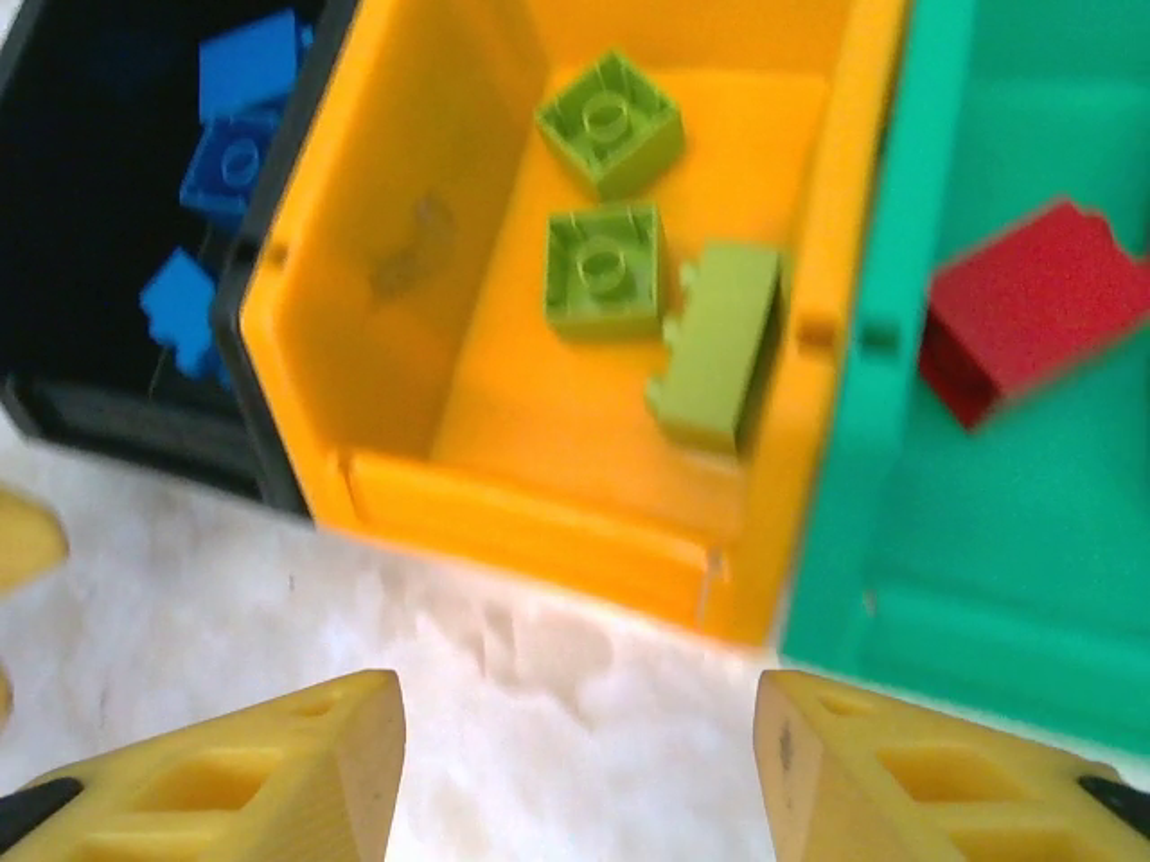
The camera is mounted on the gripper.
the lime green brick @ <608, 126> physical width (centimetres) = 3
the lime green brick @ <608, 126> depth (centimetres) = 21
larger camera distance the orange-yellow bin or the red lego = orange-yellow bin
